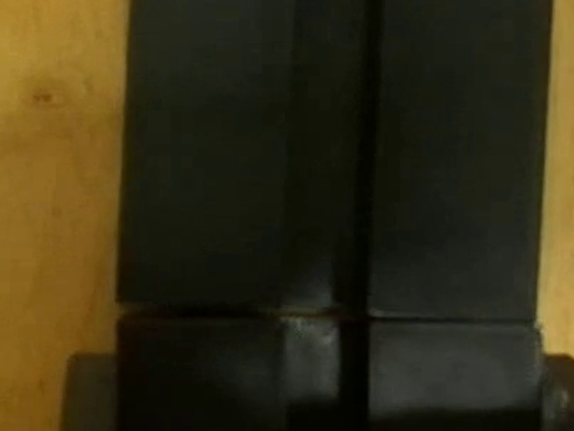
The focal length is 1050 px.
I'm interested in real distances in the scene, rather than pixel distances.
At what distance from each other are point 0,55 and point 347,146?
5.8 centimetres

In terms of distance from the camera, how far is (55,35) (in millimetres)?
170

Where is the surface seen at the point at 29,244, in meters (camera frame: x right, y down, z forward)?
(-0.042, 0.005, 0.168)

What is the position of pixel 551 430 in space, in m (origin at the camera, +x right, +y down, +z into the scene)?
(0.038, 0.031, 0.158)

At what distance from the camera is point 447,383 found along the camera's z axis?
153 millimetres

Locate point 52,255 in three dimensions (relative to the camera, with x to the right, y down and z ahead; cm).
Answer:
(-3.8, 0.6, 16.9)

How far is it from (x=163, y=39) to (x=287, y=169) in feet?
0.086

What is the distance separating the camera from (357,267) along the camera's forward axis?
0.525 ft

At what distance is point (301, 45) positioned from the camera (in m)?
0.163

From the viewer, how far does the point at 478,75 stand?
0.159 metres

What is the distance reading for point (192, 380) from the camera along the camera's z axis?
0.145 metres

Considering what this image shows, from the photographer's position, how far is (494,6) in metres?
0.160

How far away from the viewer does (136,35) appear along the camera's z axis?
153mm

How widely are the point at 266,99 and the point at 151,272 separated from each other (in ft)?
0.100

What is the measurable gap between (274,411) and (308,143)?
42 millimetres

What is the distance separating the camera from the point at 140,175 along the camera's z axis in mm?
153

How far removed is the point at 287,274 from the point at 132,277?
0.023 m

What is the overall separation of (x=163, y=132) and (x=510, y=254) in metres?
0.053
